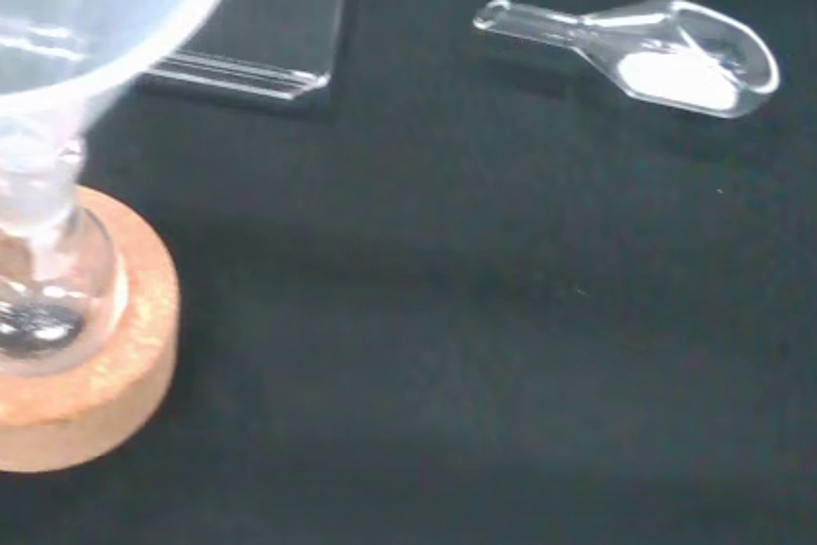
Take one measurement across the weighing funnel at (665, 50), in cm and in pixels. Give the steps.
Real span: about 10.9 cm
Edges: (482, 8), (779, 77)
Span in pixels = sqrt((779 - 482)^2 + (77 - 8)^2) = 305 px
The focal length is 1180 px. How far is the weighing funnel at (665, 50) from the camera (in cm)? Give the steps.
Distance from the camera = focal length * real span / span in pixels = 1180 * 10.9 / 305 = 42.2 cm
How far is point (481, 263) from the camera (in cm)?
37.9
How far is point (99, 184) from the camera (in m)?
0.380
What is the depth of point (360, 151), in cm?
40.0
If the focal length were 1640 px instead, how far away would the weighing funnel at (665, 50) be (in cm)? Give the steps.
Distance from the camera = focal length * real span / span in pixels = 1640 * 10.9 / 305 = 58.6 cm
